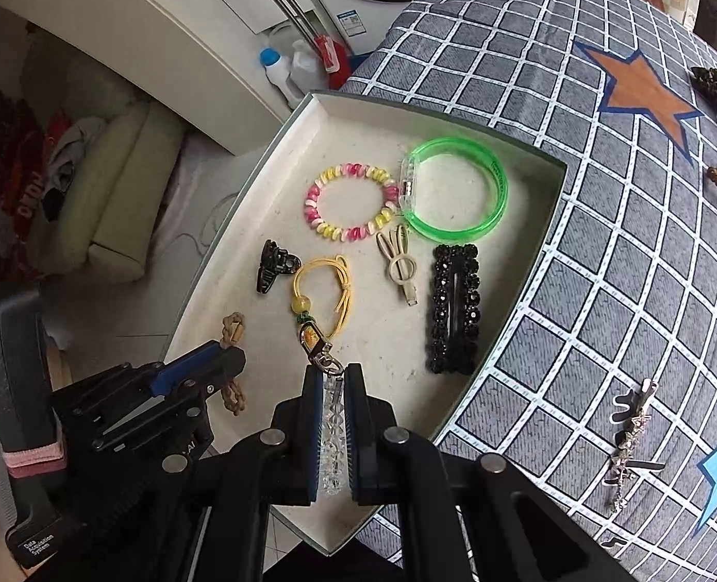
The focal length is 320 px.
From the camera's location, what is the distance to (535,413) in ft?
0.541

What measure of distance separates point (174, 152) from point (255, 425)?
4.046 ft

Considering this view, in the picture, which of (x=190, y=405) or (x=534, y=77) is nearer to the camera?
(x=190, y=405)

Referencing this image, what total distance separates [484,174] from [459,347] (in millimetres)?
119

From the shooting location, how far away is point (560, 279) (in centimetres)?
17.5

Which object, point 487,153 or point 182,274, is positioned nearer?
point 487,153

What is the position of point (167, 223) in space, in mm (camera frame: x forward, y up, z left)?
(1134, 290, 794)

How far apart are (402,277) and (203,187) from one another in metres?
1.175

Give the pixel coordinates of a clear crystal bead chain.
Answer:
(332, 438)

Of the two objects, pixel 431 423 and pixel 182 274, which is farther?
pixel 182 274

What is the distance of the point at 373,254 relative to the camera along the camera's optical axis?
0.708ft

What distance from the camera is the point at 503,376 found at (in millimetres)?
177

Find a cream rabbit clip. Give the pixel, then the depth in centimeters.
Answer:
(397, 266), 20.7 centimeters

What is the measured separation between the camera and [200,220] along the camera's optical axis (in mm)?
1076

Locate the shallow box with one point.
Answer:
(548, 209)

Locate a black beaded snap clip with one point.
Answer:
(454, 304)

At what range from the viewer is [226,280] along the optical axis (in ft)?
0.842

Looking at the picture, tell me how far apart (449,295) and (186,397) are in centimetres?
15.9

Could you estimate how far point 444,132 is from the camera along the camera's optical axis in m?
0.198

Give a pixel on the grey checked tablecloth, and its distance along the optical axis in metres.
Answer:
[597,278], 0.165 metres

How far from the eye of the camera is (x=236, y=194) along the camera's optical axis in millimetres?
1034

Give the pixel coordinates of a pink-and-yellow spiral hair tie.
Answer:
(348,202)

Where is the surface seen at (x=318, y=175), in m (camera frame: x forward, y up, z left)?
(0.247, 0.095, 0.031)
